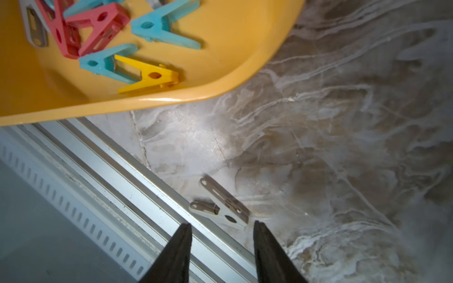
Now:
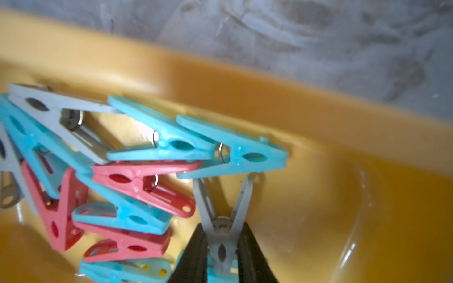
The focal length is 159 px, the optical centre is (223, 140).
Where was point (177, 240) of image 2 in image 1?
[135, 20]
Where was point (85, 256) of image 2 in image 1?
[80, 54]
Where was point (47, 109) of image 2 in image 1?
out of view
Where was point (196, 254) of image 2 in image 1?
on the gripper
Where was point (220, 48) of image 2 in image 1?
out of view
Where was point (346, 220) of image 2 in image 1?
out of view
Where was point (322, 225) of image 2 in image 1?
out of view
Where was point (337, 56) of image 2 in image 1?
out of view
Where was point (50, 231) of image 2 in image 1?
[56, 40]
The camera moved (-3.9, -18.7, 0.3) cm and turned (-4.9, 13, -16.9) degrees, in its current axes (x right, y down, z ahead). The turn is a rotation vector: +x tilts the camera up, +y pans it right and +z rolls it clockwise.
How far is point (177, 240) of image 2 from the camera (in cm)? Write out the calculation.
Match in image 1: (135, 20)
Lens distortion: small, but non-square pixels can throw off triangulation
Estimated depth: about 10.5 cm
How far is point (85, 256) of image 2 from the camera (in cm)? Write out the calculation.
Match in image 1: (80, 54)
Lens distortion: small, but non-square pixels can throw off triangulation
Estimated depth: about 10.0 cm
